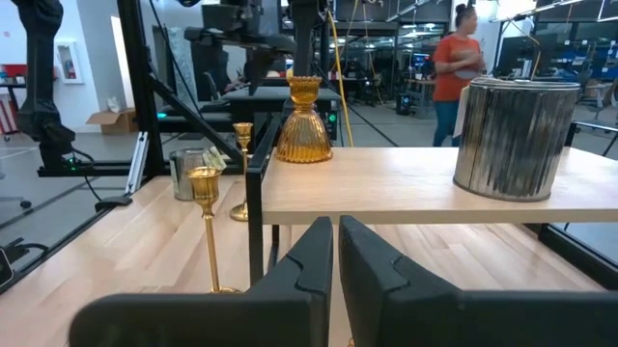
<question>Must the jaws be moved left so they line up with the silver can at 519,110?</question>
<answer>no</answer>
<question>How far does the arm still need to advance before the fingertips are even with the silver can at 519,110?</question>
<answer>13.9 cm</answer>
